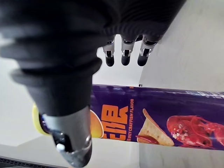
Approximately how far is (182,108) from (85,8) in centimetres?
12.3

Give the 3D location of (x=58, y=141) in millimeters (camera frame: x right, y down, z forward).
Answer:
(-34, 36, 72)

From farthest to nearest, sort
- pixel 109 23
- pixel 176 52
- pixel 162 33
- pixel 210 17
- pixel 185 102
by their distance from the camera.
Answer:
1. pixel 176 52
2. pixel 210 17
3. pixel 185 102
4. pixel 162 33
5. pixel 109 23

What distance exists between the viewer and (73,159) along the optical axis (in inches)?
3.21

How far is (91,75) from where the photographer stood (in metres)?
0.06

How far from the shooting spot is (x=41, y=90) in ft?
0.18

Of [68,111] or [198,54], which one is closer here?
[68,111]

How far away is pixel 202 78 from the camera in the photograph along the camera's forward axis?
0.23m

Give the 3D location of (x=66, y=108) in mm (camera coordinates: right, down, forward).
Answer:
(-25, 12, 62)

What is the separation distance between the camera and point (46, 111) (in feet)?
0.20

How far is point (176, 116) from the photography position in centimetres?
11.2

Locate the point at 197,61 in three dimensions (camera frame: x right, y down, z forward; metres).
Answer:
(0.216, -0.065, 0.257)

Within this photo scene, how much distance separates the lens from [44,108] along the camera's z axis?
0.200ft

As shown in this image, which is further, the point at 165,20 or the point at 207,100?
the point at 207,100

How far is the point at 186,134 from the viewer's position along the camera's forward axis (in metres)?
0.11

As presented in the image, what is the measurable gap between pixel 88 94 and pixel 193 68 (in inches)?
12.27

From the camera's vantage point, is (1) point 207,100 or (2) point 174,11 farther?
(1) point 207,100

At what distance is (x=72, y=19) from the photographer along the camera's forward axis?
4.1 cm

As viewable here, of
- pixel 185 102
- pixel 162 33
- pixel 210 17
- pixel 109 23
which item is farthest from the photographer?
pixel 210 17

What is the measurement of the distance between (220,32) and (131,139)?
269 millimetres

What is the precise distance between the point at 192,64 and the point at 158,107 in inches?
9.73

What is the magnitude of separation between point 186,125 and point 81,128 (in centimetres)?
11.0
